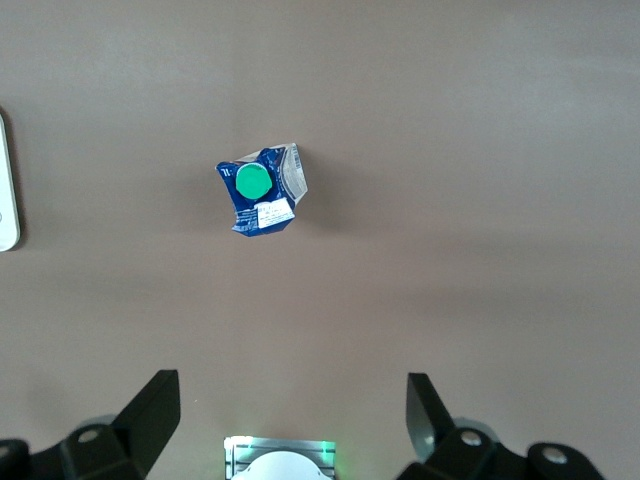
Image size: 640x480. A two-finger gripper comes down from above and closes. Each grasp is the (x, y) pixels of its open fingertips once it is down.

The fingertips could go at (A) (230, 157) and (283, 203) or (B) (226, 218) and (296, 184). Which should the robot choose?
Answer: B

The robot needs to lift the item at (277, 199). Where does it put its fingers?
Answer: [[227, 201], [298, 183]]

